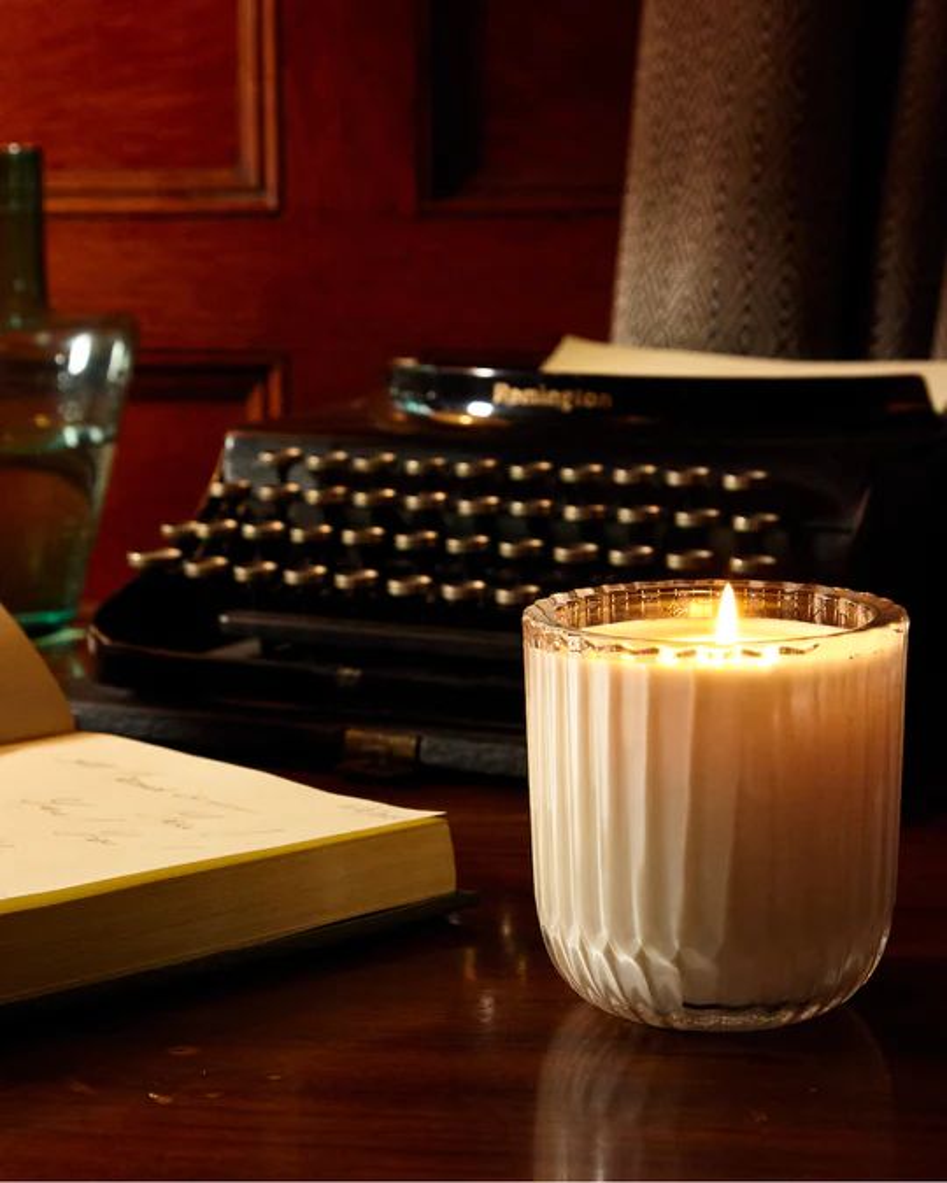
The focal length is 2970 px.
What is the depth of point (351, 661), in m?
0.999
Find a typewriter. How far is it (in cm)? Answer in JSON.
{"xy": [476, 537], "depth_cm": 100.7}
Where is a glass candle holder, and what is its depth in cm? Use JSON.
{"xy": [714, 794], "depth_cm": 71.8}
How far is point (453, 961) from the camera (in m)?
0.786
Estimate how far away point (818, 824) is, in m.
0.723
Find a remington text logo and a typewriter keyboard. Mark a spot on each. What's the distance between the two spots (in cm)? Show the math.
Remington text logo: pixel (549, 398), depth ~ 105.9 cm
Typewriter keyboard: pixel (477, 526), depth ~ 102.6 cm
Difference across the image ~ 5.3 cm
Depth difference = 105.9 - 102.6 = 3.3 cm
Straight-line distance = sqrt(difference across the image**2 + depth difference**2) = sqrt(5.3**2 + 3.3**2) = 6.2 cm
